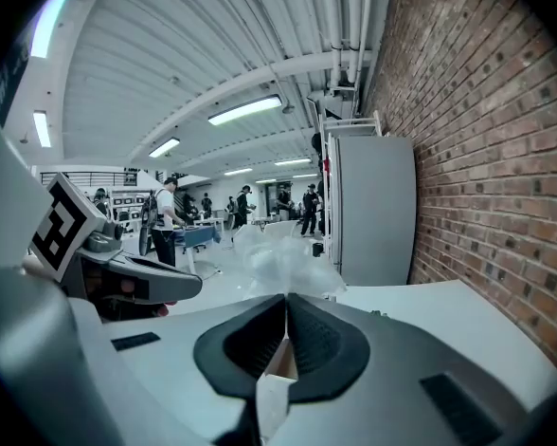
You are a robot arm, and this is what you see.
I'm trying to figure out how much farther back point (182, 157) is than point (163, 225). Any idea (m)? 2.11 m
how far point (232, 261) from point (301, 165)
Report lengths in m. 3.29 m
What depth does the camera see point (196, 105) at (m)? 1.75 m
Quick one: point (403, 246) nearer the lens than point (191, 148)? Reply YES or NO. YES
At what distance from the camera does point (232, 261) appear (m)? 2.77 m
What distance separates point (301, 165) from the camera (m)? 4.15 m
